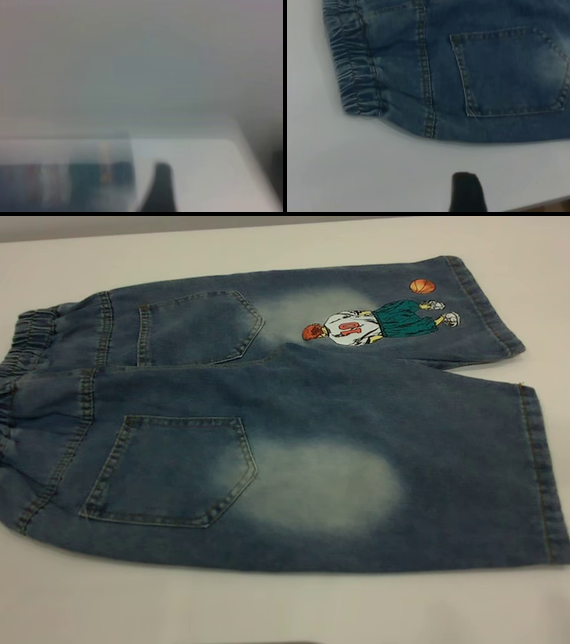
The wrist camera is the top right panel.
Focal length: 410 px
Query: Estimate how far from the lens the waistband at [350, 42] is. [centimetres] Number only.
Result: 43.3
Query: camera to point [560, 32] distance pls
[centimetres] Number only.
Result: 46.2
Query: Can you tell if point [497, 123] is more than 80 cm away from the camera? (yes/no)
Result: No.
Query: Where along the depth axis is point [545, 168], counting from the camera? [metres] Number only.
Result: 0.409
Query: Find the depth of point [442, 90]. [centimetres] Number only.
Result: 42.3
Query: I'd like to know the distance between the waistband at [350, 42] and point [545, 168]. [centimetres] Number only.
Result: 23.5
